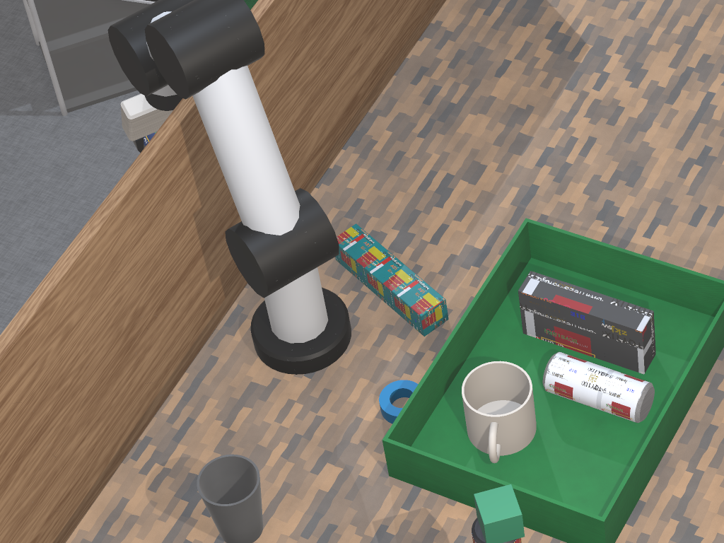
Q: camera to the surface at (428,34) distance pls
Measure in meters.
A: Approximately 3.46 m.
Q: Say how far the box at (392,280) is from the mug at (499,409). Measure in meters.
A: roughly 0.24 m
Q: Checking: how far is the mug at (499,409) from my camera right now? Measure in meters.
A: I'd estimate 2.98 m.
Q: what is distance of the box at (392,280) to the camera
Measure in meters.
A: It's 3.10 m away.
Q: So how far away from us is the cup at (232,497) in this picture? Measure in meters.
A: About 2.91 m.
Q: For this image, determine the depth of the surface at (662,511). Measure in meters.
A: Depth: 2.85 m.
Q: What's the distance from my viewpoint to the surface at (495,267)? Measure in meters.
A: 3.05 m.
